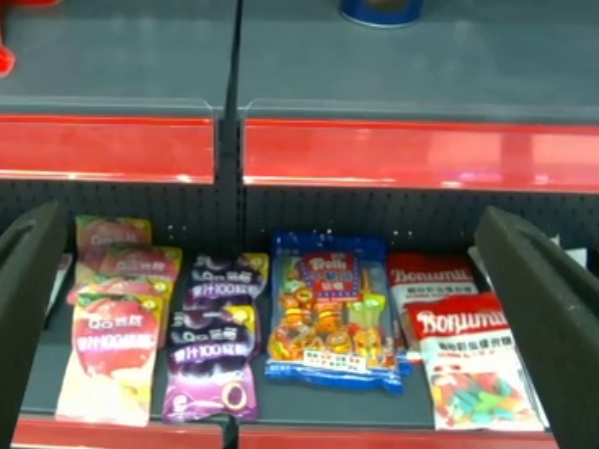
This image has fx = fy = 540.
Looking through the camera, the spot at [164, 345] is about 64.6 centimetres away.
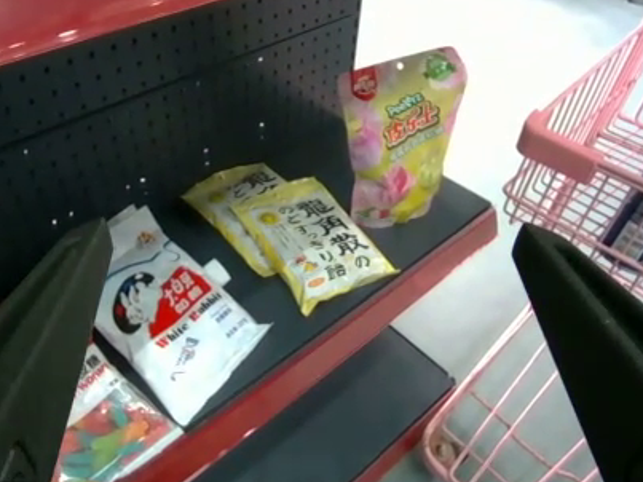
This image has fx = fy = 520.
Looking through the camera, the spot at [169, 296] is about 52.8 centimetres away.
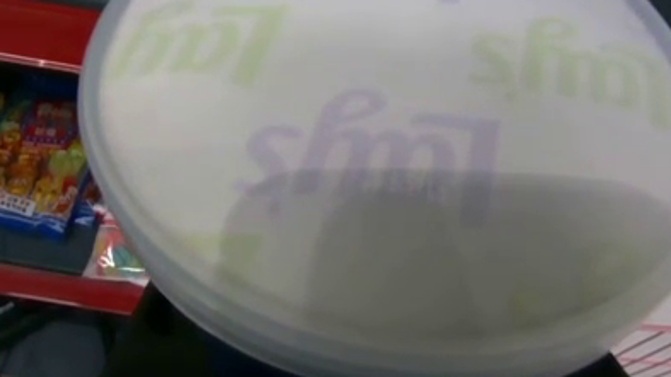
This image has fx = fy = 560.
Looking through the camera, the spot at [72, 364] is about 97.3 centimetres away.
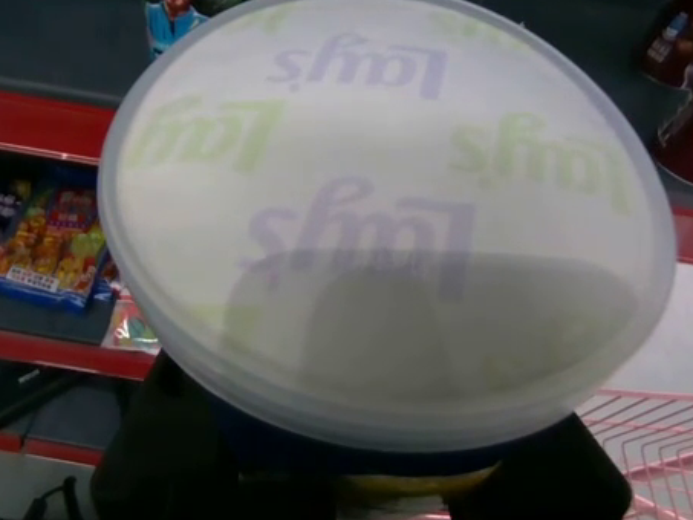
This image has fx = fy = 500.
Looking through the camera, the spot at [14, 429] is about 91.5 centimetres away.
